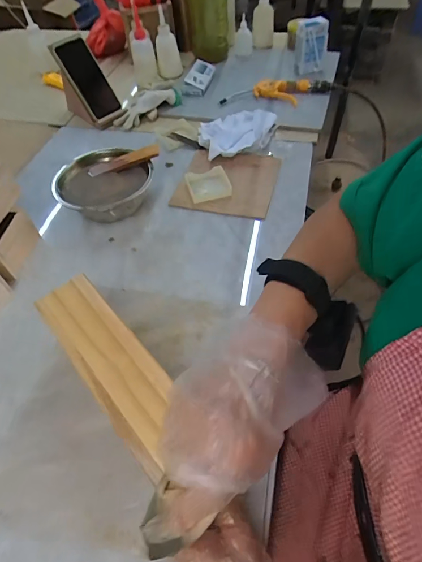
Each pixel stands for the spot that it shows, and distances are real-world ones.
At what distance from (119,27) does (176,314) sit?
1047 mm

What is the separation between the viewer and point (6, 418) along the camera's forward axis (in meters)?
0.437

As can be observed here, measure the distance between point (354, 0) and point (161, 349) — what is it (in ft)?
7.598

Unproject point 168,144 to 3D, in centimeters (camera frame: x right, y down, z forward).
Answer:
(-9.3, -30.0, 77.6)

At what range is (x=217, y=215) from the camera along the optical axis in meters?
0.636

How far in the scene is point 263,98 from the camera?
0.871 meters

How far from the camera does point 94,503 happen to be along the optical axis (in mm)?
366

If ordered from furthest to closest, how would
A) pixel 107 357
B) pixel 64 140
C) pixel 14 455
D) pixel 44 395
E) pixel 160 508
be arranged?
1. pixel 64 140
2. pixel 44 395
3. pixel 14 455
4. pixel 107 357
5. pixel 160 508

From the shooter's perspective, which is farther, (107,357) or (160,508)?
(107,357)

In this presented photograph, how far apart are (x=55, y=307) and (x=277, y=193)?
43.7 centimetres

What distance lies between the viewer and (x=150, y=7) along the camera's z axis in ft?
3.054

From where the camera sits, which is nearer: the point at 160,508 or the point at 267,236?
the point at 160,508

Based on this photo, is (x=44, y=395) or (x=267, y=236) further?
(x=267, y=236)

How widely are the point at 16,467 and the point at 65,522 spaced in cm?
8.4

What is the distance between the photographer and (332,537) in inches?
15.53

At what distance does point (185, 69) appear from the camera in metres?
1.092

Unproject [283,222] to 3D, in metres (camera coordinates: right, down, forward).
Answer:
(0.124, -0.100, 0.604)

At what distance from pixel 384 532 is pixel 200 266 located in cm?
39.6

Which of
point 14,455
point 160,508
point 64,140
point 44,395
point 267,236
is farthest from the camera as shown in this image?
point 64,140

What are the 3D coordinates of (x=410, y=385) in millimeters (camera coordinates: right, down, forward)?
(141, 74, 249)

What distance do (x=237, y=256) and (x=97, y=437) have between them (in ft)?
1.083

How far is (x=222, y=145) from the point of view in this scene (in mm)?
726

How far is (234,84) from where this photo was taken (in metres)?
1.035
